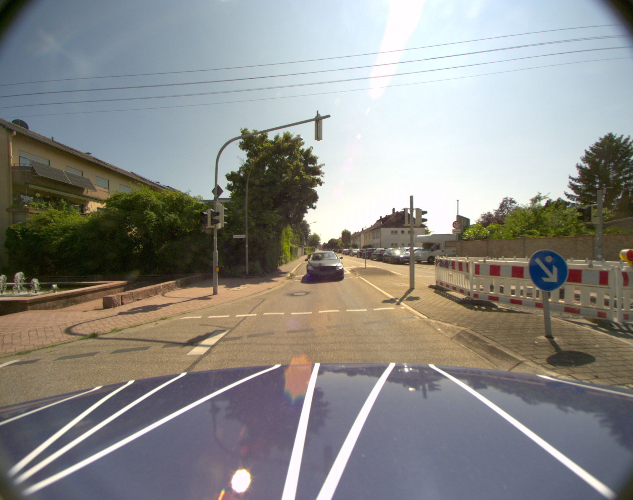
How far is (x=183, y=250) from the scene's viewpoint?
38.4 ft

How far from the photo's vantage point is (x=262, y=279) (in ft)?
41.4

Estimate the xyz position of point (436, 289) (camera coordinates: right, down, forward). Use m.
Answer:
(4.04, 1.24, 7.55)

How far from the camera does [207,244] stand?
1213 cm

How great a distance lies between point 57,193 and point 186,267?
1283cm

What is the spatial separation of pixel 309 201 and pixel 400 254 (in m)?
10.6

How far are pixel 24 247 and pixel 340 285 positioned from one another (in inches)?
679

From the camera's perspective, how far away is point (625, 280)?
3.95m

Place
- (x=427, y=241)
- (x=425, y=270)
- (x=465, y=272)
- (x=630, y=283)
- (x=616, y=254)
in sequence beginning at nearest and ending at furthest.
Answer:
1. (x=630, y=283)
2. (x=465, y=272)
3. (x=616, y=254)
4. (x=425, y=270)
5. (x=427, y=241)

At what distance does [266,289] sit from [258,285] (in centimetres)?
112

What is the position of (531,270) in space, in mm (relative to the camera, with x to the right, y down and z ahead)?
(2984, 250, 3106)

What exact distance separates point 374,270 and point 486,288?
21.9ft

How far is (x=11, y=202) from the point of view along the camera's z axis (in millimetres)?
13798

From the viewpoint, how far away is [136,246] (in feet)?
43.5

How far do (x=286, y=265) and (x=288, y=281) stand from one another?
31.0ft

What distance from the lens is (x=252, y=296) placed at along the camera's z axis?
855 cm

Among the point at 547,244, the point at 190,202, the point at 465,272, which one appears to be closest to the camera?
the point at 465,272

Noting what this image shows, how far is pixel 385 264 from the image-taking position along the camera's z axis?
2153 centimetres

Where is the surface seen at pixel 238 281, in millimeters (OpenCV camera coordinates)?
(-4179, 1550, 11766)

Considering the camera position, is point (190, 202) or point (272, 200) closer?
point (190, 202)

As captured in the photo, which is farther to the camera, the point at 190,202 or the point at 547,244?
the point at 190,202

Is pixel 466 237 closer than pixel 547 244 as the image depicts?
No

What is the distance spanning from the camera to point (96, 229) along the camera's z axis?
12.1m
